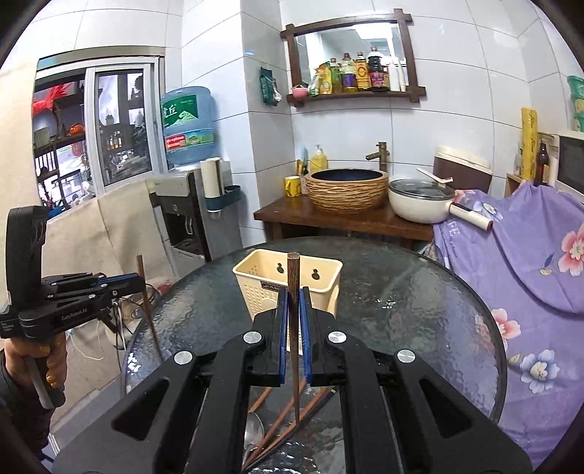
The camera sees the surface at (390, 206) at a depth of 94 centimeters.
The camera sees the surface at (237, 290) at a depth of 52 centimeters.
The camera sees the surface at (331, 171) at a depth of 113 centimeters.
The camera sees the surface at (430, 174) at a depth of 74 centimeters.
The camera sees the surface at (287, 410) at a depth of 24 centimeters.
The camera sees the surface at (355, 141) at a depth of 113 centimeters.
